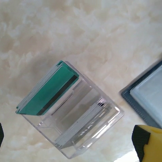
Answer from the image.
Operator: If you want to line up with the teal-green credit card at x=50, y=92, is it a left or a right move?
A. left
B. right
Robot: A
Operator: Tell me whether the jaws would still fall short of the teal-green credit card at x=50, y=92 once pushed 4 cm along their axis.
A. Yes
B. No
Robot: A
